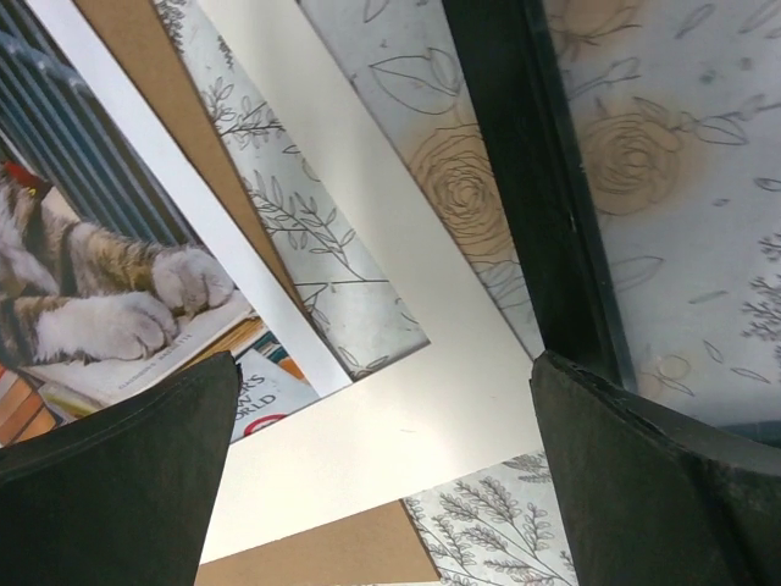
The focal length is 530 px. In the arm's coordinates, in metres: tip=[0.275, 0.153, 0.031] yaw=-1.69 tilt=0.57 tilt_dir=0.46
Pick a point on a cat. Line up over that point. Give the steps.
Cat: at (64, 292)
Where the gripper would land: (413, 321)
Gap right in the image ≈ -0.153 m
Gap up in the image ≈ -0.008 m (as if seen from straight overhead; perspective puts the point's pixel above the landing spot)
Image right, in the arm's axes = (cos(yaw), sin(yaw)) = (cos(-1.69), sin(-1.69)) = (-0.119, -0.993)
Image up, in the arm's axes = (-sin(yaw), cos(yaw)) = (0.993, -0.119)
Move = gap right × image right + gap up × image up = -0.153 × (-0.119, -0.993) + (-0.008) × (0.993, -0.119) = (0.010, 0.153) m
Goal = tip + move = (0.275, 0.153) + (0.010, 0.153) = (0.285, 0.306) m
Distance to move = √(0.010² + 0.153²) = 0.153 m
Lined up already (within 0.02 m)? 0.153 ≥ 0.02, so no
